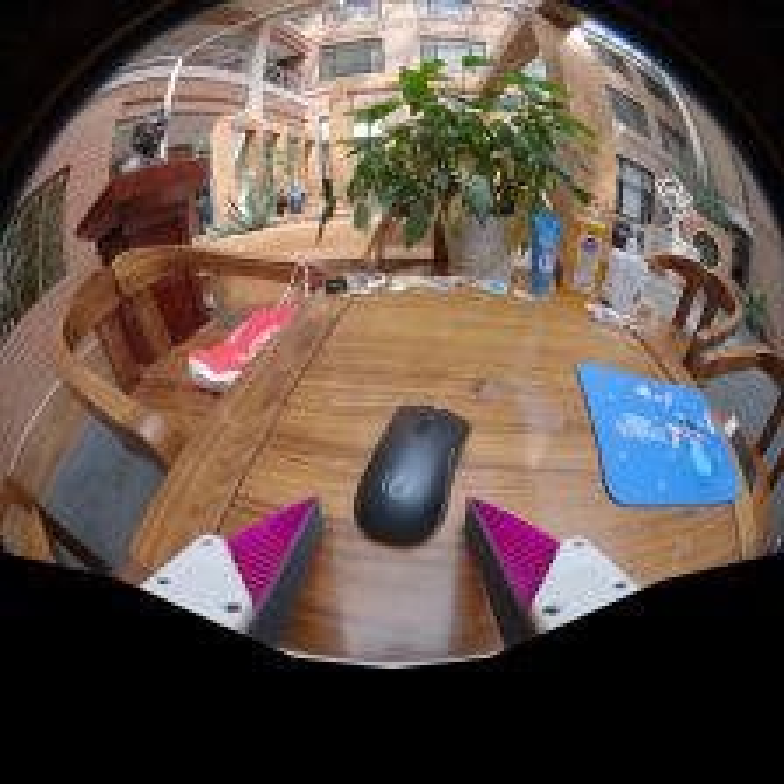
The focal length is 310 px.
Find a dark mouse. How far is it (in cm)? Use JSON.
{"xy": [404, 488], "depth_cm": 18.3}
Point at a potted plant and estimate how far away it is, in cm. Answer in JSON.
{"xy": [474, 169], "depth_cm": 72.9}
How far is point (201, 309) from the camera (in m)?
1.463
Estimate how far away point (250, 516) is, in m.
0.195
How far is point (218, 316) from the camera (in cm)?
175.7
